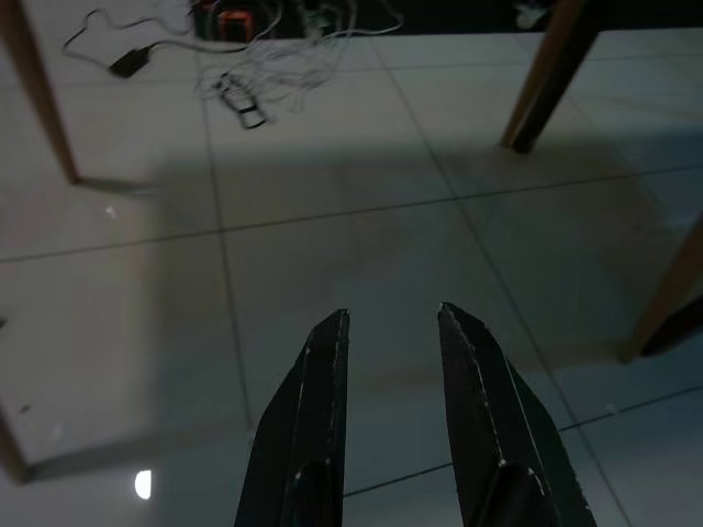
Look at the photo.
Q1. Distance from camera to the spot at 17,315: does it exceed 2000 millimetres?
A1. no

Q2. Distance from camera to the spot at 275,293: does it exceed 2000 millimetres?
A2. no

Q3. Distance from camera to the spot at 617,502: does it exceed 1000 millimetres?
A3. no

Q4. Distance from camera to the spot at 365,206: does it exceed 2000 millimetres?
A4. no

Q5. Distance from camera to the spot at 554,459: does it exceed 200 millimetres?
A5. no

Q6. Distance from camera to the spot at 4,490: does it exceed 310 millimetres?
A6. yes

Q7. What's the z-distance of the spot at 152,391 from the camera?
A7. 783 millimetres

